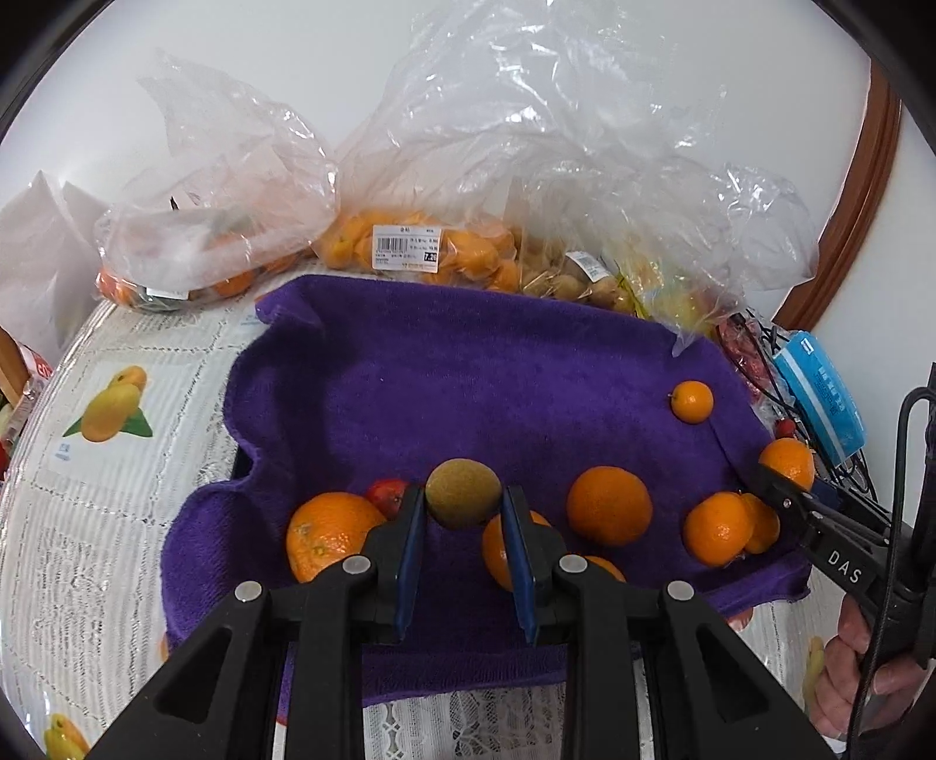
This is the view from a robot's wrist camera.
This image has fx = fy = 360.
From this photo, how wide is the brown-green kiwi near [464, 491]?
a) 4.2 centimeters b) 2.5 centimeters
b) 2.5 centimeters
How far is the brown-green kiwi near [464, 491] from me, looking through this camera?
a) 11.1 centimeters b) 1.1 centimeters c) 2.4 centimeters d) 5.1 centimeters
a) 11.1 centimeters
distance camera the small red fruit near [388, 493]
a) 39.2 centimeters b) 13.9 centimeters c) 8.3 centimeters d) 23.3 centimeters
b) 13.9 centimeters
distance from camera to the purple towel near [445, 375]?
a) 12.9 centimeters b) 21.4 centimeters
b) 21.4 centimeters
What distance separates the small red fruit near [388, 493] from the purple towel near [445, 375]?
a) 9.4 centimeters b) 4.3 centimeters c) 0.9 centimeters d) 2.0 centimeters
a) 9.4 centimeters
